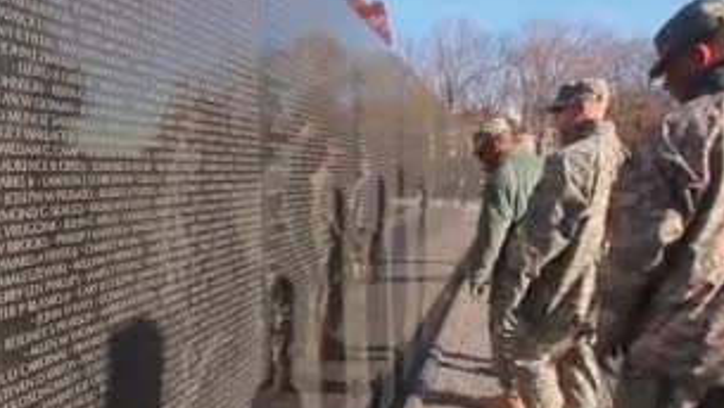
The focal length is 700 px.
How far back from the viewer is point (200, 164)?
7.53 ft

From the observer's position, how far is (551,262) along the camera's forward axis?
4.55m

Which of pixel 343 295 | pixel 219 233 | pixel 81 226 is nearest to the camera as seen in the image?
pixel 81 226

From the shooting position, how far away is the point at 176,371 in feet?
6.92

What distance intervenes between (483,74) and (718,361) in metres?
41.0

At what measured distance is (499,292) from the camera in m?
4.94

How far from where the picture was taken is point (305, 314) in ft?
11.5

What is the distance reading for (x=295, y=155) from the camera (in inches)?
132

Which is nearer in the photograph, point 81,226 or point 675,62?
point 81,226

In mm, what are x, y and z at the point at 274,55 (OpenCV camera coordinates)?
(-399, -647, 3147)

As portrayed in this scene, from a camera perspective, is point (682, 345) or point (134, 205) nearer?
point (134, 205)

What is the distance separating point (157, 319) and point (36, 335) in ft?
1.85

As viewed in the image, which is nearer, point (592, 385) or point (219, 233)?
point (219, 233)

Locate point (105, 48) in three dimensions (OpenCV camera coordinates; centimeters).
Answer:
(-66, -39, 177)

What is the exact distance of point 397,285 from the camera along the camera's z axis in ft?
20.3

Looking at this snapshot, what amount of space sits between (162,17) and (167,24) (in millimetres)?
32

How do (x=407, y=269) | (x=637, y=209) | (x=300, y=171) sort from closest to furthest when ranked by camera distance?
1. (x=637, y=209)
2. (x=300, y=171)
3. (x=407, y=269)

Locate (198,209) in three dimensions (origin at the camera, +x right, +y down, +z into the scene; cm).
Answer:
(-54, 2, 228)

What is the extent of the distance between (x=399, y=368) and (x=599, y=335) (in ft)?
11.8

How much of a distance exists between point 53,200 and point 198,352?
94cm

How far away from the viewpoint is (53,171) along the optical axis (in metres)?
1.51

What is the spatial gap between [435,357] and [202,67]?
625 cm

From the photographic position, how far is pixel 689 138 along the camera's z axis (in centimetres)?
282
